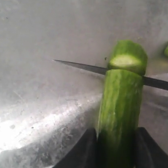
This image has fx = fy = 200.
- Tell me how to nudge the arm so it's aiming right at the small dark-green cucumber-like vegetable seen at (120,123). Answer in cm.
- Right: 0.2 centimeters and up: 1.8 centimeters
